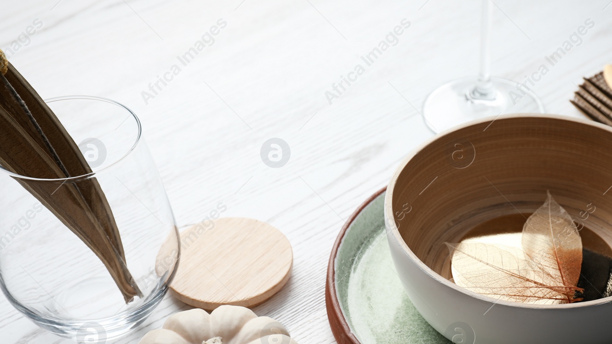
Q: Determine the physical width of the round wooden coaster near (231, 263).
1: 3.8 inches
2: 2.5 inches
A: 2
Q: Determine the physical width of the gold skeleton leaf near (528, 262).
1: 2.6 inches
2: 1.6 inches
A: 2
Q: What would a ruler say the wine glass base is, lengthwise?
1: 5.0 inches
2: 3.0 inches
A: 2
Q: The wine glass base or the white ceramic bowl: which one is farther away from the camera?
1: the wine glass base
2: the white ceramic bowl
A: 1
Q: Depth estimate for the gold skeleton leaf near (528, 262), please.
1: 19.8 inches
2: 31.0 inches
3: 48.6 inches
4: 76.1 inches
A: 1
